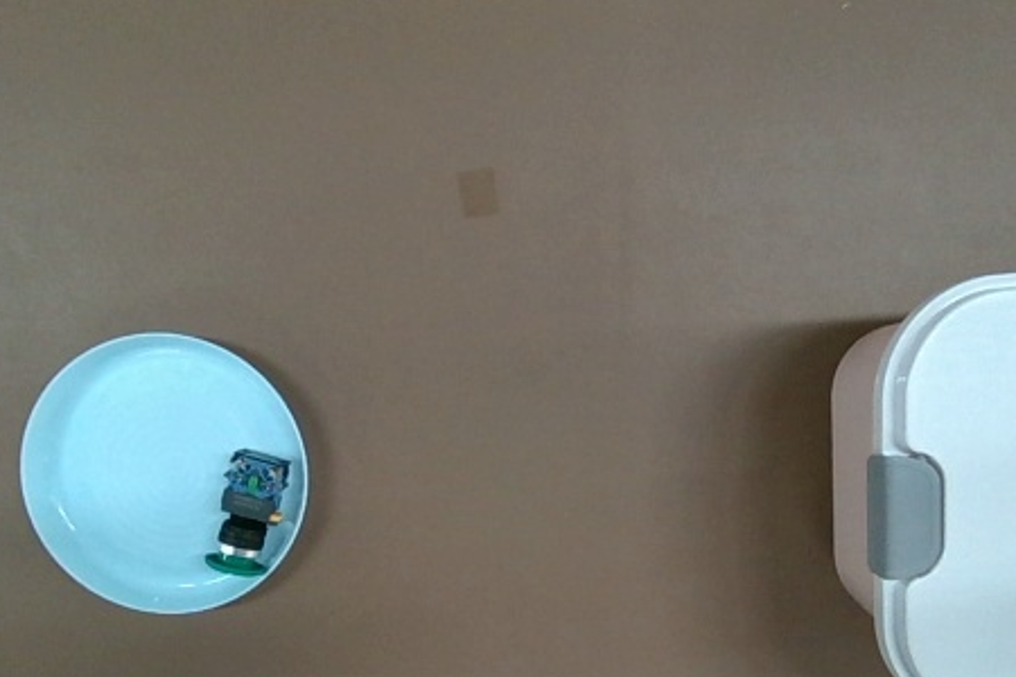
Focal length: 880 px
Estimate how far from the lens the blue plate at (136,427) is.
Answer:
I'd say 579 millimetres.
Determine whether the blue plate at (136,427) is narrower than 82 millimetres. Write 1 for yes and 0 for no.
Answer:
0
